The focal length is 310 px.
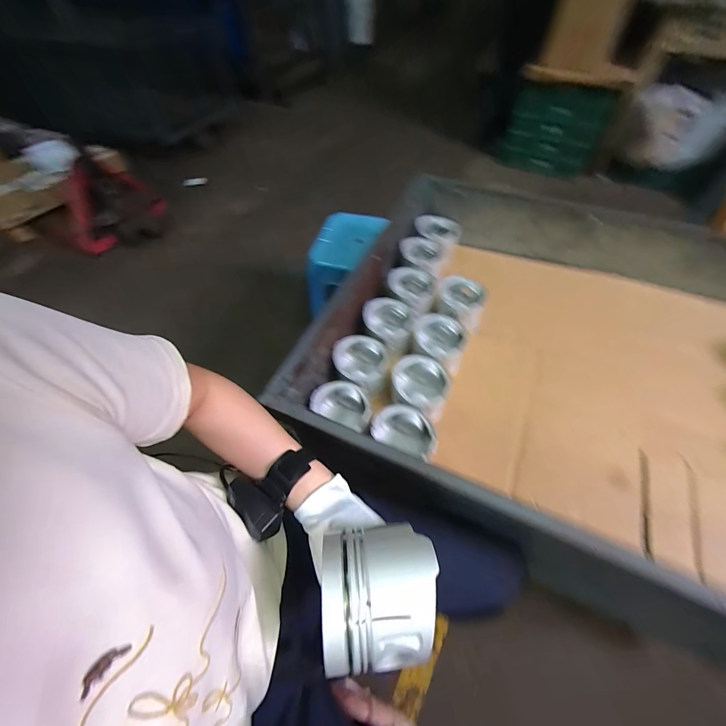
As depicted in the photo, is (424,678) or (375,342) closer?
(375,342)

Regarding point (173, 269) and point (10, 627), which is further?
point (173, 269)

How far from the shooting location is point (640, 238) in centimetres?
72.6

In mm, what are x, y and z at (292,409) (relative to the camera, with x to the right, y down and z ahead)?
(-106, 70, 469)

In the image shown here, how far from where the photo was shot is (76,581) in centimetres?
15.3

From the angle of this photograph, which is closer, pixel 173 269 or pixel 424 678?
pixel 424 678

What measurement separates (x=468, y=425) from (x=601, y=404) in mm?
246

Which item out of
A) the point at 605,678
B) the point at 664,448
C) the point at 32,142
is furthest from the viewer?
the point at 32,142

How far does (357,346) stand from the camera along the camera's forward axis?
25.36 inches

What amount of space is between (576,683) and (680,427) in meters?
0.951

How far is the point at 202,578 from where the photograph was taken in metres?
0.202

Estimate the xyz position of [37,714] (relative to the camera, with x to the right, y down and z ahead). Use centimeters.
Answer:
(-13.8, 14.9, 13.3)

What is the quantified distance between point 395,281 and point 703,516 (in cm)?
69.1

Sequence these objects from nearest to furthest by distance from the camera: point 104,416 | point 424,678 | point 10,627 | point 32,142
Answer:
point 10,627
point 104,416
point 424,678
point 32,142

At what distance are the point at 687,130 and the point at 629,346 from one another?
181.6 centimetres

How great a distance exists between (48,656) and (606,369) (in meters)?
0.824

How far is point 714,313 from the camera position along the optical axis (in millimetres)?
729

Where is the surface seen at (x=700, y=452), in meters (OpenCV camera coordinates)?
(0.596, 0.159, 0.553)

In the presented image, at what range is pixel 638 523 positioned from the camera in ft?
1.642

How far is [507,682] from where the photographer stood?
101.3 centimetres

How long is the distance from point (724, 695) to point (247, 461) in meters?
1.376

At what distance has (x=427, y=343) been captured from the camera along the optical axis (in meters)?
0.679

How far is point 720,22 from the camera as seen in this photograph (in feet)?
4.475
